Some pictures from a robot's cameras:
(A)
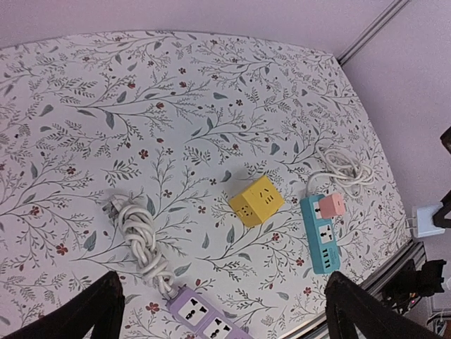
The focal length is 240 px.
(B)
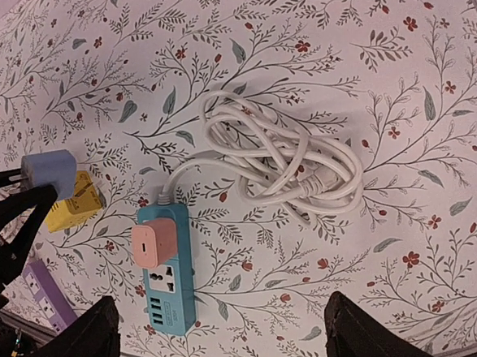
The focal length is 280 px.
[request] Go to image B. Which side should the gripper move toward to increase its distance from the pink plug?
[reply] Right.
